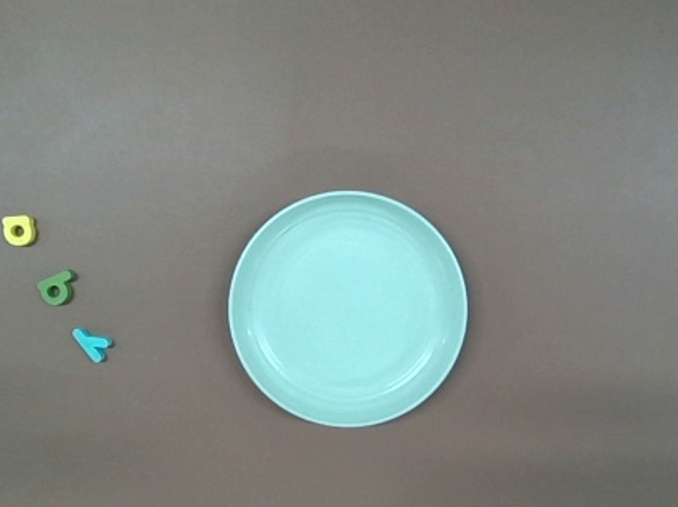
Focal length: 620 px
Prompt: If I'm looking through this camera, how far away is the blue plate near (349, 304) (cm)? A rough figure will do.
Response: 54 cm.

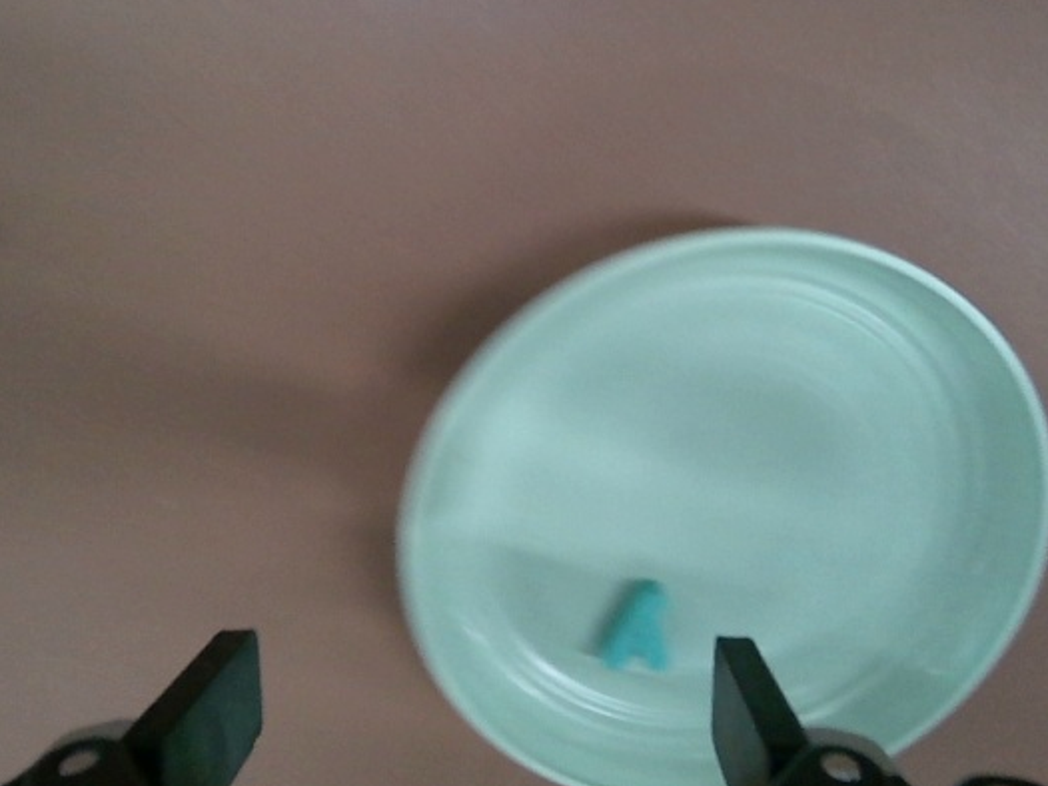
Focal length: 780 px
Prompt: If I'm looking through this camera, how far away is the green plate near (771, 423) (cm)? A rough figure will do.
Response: 24 cm.

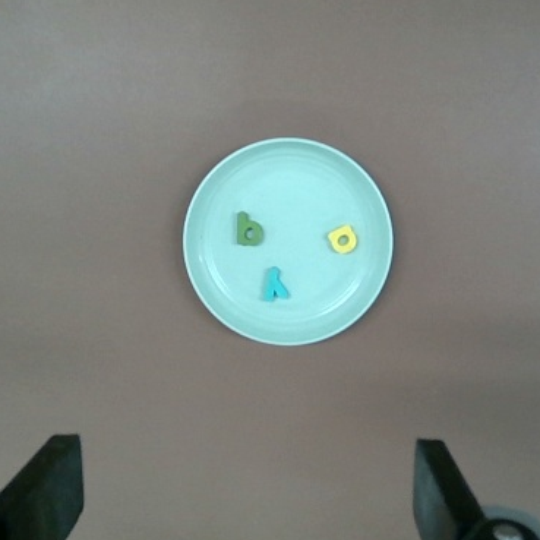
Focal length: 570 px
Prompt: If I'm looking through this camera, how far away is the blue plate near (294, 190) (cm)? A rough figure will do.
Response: 55 cm.

